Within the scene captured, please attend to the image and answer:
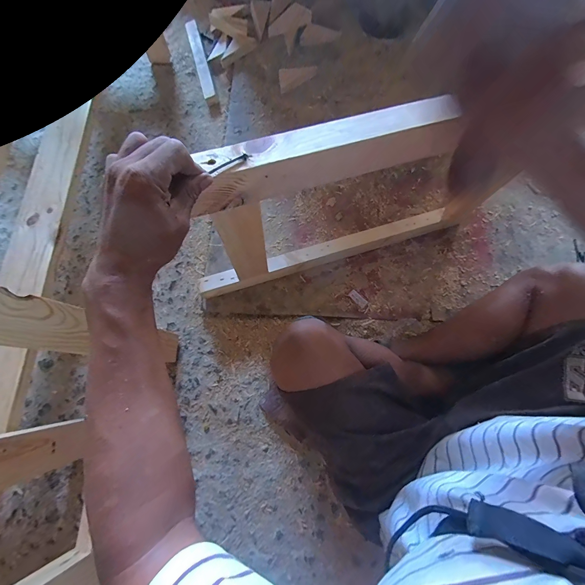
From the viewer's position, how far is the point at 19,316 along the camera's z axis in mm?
346

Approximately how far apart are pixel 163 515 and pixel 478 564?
222mm

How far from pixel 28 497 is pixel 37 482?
0.034 m

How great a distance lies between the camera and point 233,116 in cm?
84.7

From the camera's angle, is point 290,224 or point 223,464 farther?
point 290,224

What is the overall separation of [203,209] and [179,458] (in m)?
0.270

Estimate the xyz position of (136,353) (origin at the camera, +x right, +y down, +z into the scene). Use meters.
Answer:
(-0.135, 0.053, 0.247)

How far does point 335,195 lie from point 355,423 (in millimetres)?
582

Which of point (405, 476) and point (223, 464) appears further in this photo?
point (223, 464)

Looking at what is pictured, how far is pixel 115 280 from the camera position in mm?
241

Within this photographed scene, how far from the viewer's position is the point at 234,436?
2.008 feet

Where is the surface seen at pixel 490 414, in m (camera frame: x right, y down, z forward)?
(0.334, 0.207, 0.482)

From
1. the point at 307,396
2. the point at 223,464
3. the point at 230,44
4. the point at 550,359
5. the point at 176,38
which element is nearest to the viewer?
the point at 307,396

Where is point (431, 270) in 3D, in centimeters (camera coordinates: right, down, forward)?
(35.3, -5.6, 72.2)

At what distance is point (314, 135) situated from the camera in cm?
32.5

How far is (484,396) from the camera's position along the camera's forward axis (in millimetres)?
502

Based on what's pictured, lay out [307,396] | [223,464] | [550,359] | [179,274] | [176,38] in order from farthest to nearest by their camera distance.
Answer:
[176,38] > [179,274] > [223,464] > [550,359] > [307,396]

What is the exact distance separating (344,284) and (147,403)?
541mm

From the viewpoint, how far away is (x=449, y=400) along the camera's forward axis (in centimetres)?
51.4

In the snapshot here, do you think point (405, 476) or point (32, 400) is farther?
point (32, 400)

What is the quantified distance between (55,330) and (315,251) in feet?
1.589

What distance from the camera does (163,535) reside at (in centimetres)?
22.1

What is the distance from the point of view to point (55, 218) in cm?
58.6
